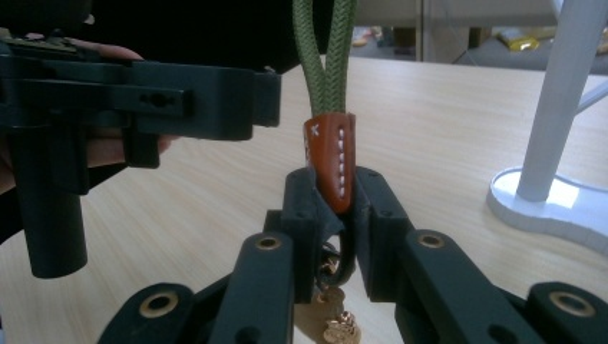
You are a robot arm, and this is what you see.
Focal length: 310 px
Which is farther away in this picture, point x=324, y=138 or point x=266, y=177? Format: JSON
=> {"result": "point x=266, y=177"}
How far into the scene is point x=372, y=280, counting from the camera, in meters? Format: JSON
=> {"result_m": 0.076}
What depth would a depth sensor at the camera report for point x=531, y=29, in meters? Format: JSON
=> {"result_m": 1.896}
